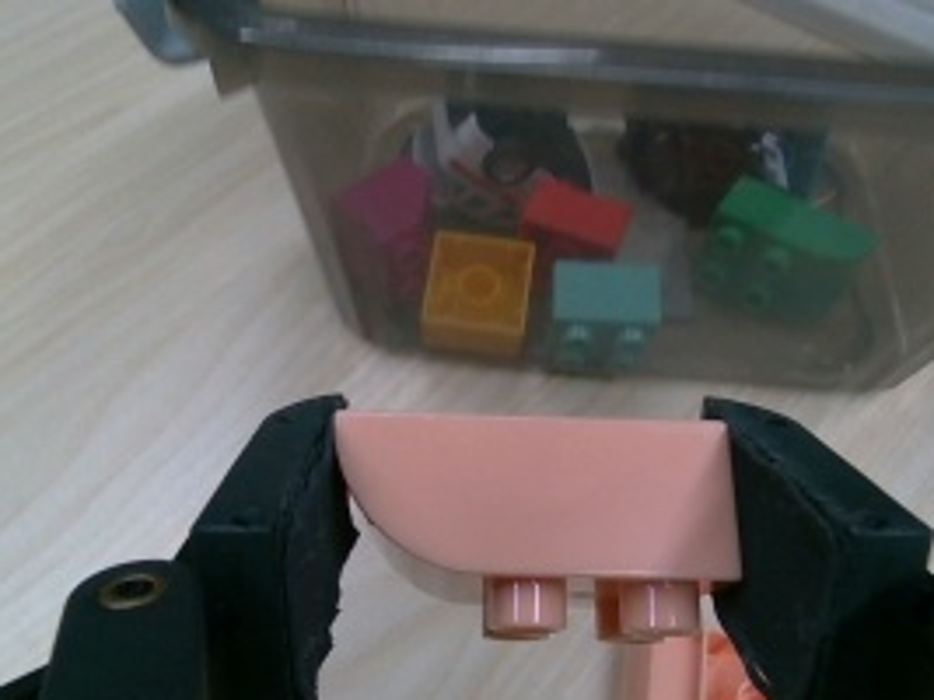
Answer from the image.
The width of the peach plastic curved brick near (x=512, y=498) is 1.8 centimetres.
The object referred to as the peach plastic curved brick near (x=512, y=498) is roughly 4.3 centimetres long.
